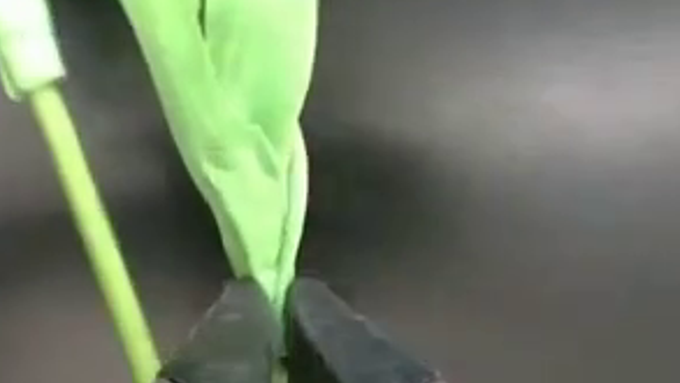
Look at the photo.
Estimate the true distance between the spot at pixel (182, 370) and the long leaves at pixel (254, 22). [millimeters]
Roughly 57 millimeters.
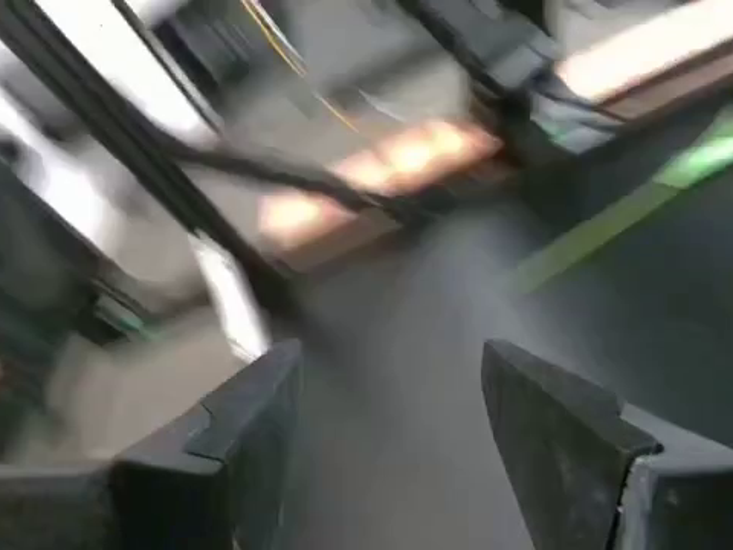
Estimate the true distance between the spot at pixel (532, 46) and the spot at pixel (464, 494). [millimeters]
Roughly 409 millimeters.
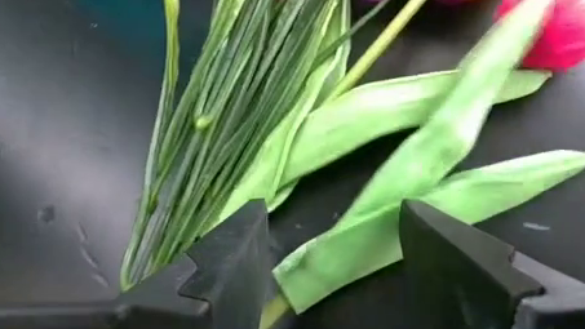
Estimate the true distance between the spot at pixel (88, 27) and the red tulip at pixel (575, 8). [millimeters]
Roughly 171 millimeters.
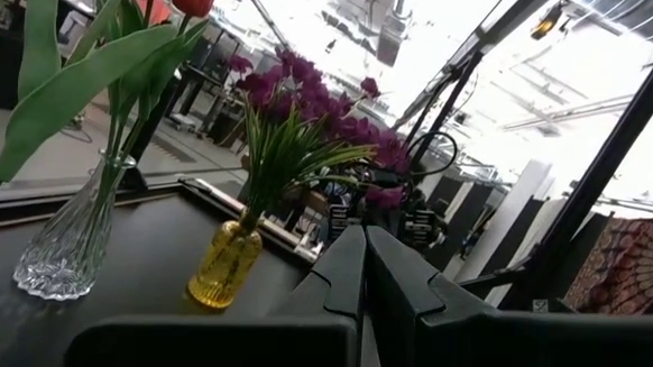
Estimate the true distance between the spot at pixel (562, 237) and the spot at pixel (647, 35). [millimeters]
Roughly 2345 millimeters.
